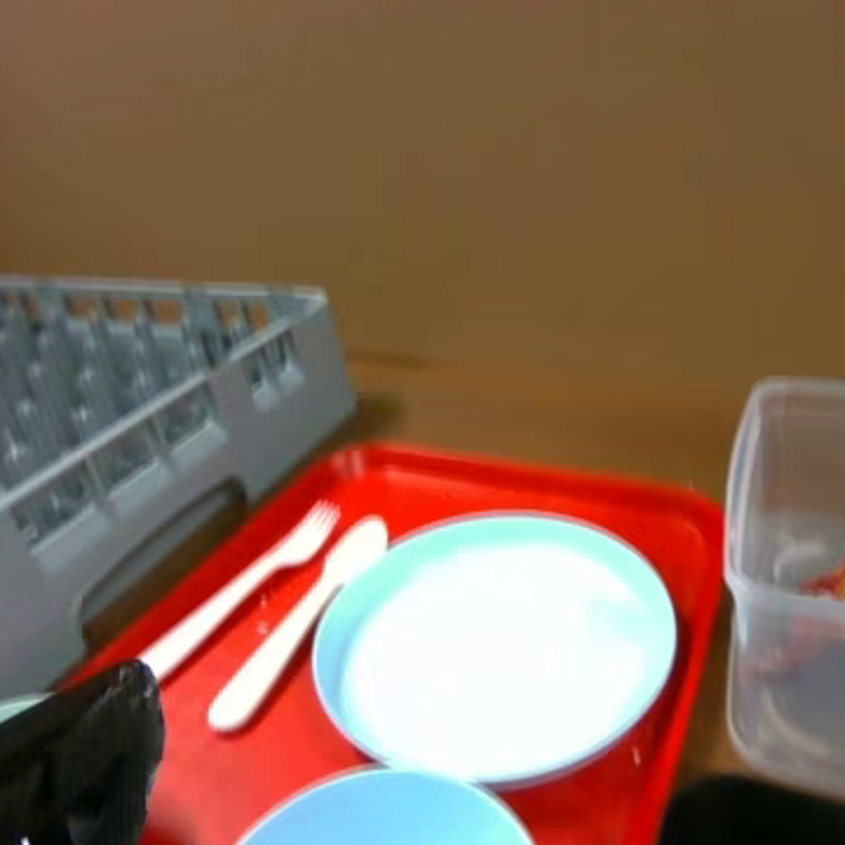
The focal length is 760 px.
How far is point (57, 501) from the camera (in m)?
0.416
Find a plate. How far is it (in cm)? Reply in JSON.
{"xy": [494, 644], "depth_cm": 40.0}
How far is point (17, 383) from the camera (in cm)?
66.0
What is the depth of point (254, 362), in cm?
55.2
